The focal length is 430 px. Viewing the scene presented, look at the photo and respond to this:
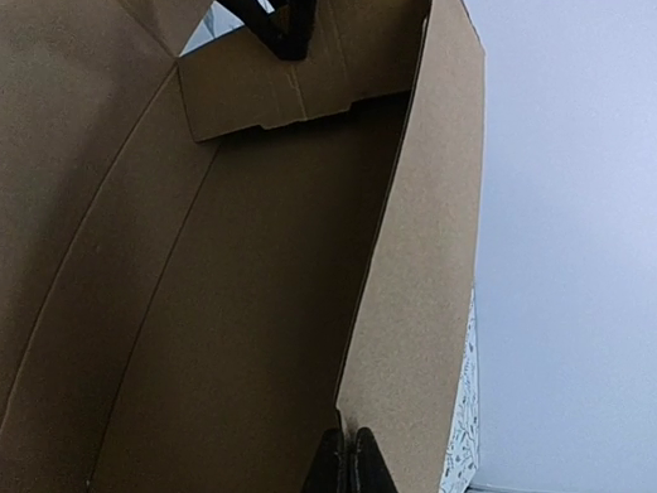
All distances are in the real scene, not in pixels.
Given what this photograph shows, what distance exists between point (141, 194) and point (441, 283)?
17.7 cm

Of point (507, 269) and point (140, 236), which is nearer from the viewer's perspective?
point (140, 236)

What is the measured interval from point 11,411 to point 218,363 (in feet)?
0.364

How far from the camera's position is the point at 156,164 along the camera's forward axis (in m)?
0.236

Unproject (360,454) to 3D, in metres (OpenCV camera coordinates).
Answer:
(0.006, 0.042, 0.079)

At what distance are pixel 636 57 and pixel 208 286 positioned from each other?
68.5cm

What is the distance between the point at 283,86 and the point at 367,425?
0.179 meters

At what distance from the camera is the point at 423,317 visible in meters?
0.119

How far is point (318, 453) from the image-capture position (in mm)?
82

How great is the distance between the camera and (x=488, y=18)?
63.0 centimetres

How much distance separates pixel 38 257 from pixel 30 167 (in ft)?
0.145

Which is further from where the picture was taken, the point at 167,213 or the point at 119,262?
the point at 167,213

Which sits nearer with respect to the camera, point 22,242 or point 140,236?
point 22,242

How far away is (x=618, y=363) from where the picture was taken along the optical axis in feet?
1.912

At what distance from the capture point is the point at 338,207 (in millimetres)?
198

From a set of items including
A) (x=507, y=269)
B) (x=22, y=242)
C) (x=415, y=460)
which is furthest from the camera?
(x=507, y=269)

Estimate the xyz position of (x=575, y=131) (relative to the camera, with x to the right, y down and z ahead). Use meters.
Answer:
(0.390, -0.177, 0.584)

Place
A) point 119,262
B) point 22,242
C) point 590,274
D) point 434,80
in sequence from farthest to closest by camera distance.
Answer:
point 590,274 > point 119,262 > point 22,242 > point 434,80

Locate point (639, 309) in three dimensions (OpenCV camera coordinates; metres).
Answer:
(0.493, 0.107, 0.556)

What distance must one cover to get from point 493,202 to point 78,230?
636 millimetres

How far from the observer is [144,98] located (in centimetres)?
22.6

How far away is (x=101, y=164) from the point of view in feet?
0.677

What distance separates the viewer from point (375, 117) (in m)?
0.213
